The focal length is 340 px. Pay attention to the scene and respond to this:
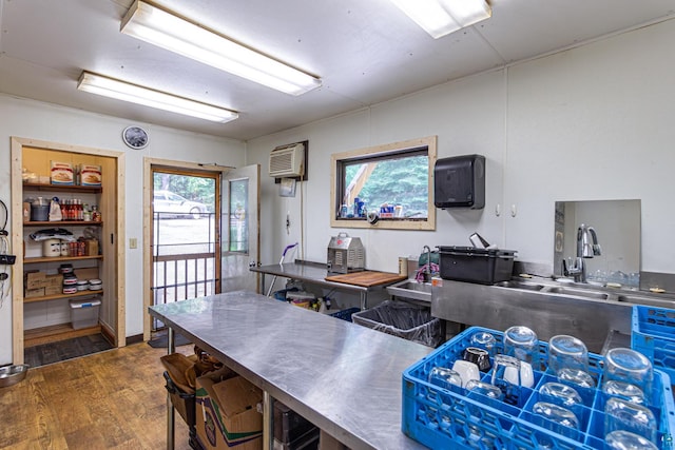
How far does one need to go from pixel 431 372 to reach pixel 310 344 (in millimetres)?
736

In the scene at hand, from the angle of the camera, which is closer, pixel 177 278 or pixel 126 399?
pixel 126 399

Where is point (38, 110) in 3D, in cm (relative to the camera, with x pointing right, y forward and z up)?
(-290, 329, 112)

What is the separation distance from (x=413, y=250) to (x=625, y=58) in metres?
1.90

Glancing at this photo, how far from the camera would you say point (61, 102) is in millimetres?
3330

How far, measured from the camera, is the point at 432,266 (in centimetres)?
275

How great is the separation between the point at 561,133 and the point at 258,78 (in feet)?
7.11

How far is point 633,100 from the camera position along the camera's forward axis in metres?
2.01

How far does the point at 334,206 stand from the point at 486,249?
74.2 inches

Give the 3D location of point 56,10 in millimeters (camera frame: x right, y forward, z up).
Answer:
(-1524, 1840, 1167)

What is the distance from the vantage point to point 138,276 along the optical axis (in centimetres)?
395

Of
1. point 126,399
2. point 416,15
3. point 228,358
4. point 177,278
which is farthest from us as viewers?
point 177,278

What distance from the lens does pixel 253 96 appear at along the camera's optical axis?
3.10 meters

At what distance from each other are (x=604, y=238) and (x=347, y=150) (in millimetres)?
2321

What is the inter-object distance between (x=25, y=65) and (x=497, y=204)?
3.67m

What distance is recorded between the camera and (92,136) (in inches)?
142

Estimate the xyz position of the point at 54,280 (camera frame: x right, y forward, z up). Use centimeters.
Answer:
(-333, 399, -66)

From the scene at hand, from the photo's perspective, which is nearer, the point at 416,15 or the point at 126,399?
the point at 416,15

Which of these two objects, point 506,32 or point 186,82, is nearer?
point 506,32

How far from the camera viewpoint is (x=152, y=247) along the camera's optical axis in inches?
166

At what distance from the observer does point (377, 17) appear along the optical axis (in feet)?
6.20

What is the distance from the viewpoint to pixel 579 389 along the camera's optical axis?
0.75m

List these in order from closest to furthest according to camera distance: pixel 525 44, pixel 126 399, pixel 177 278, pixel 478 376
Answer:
pixel 478 376 → pixel 525 44 → pixel 126 399 → pixel 177 278
